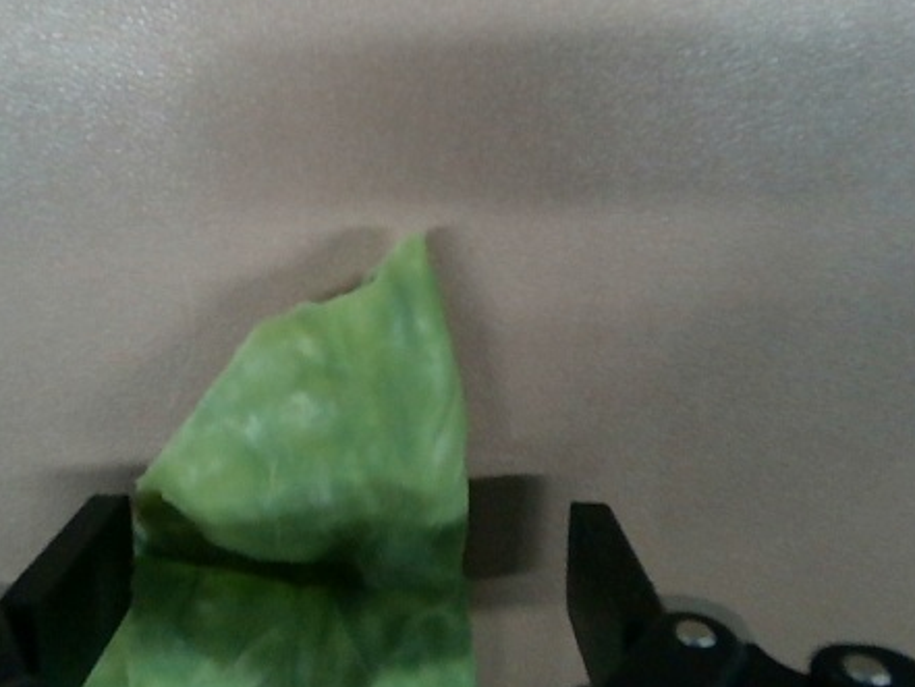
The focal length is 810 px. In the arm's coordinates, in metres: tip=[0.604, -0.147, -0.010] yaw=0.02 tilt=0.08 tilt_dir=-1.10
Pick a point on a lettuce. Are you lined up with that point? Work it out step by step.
Lettuce: pixel (322, 501)
Where the gripper would land: (350, 545)
Error right in the picture ≈ -0.004 m
Error up in the picture ≈ 0.023 m
Picture right, in the arm's axes = (cos(yaw), sin(yaw)) = (cos(0.02), sin(0.02)) = (1.000, 0.020)
Picture up, in the arm's axes = (-sin(yaw), cos(yaw)) = (-0.020, 1.000)
Move = error right · picture right + error up · picture up = -0.004 · (1.000, 0.020) + 0.023 · (-0.020, 1.000) = (-0.004, 0.023) m
New position = tip + move = (0.604, -0.147) + (-0.004, 0.023) = (0.600, -0.124) m
Length of the move = √((-0.004)² + 0.023²) = 0.023 m
Lined up (within 0.02 m)? 0.023 ≥ 0.02, so no
